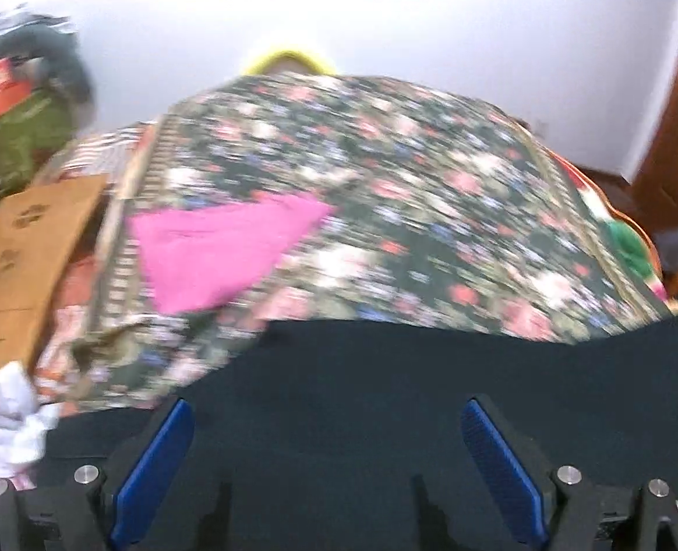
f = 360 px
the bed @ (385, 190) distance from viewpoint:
430 mm
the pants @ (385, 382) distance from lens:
232 mm
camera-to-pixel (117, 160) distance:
689 mm
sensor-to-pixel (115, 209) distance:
481 mm
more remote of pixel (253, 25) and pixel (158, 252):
pixel (253, 25)
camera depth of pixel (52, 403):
341 mm
